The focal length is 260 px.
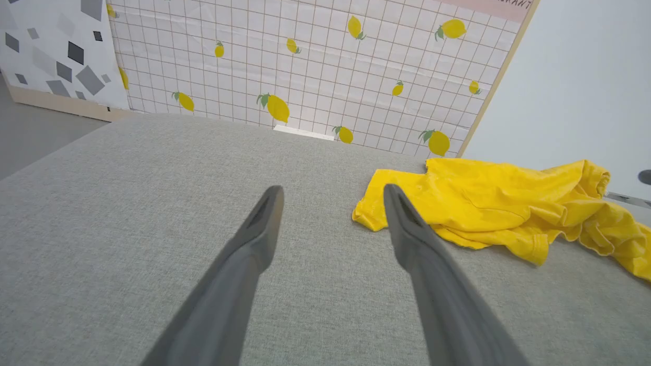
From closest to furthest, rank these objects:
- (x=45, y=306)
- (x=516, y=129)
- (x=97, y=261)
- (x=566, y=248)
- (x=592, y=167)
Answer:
(x=45, y=306)
(x=97, y=261)
(x=566, y=248)
(x=592, y=167)
(x=516, y=129)

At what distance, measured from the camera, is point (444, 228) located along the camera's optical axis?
10.19 inches

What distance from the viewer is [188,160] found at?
0.296 metres

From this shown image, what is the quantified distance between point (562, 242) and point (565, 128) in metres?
1.031

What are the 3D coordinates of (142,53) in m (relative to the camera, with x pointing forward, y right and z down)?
(0.816, -0.611, -0.433)

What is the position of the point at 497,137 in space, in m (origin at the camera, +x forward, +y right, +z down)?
(1.048, 0.710, -0.189)

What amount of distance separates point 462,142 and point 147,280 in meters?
0.958

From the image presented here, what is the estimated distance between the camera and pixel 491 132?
1.038 m

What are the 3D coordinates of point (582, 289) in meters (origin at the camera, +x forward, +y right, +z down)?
(0.233, 0.242, 0.101)

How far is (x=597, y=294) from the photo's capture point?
9.10 inches

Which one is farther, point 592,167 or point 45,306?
point 592,167

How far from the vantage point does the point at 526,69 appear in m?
0.894

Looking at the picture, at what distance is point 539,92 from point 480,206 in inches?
37.60

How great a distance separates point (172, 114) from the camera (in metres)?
0.412

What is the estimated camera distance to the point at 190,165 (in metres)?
0.290

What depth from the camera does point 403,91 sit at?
818 millimetres

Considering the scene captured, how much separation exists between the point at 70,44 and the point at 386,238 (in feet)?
3.982

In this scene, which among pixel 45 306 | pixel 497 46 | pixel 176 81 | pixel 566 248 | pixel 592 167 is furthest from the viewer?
pixel 176 81

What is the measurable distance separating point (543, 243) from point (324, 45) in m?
0.737

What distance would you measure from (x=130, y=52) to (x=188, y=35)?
22.8cm

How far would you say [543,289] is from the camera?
226mm

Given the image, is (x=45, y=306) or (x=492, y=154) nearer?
(x=45, y=306)
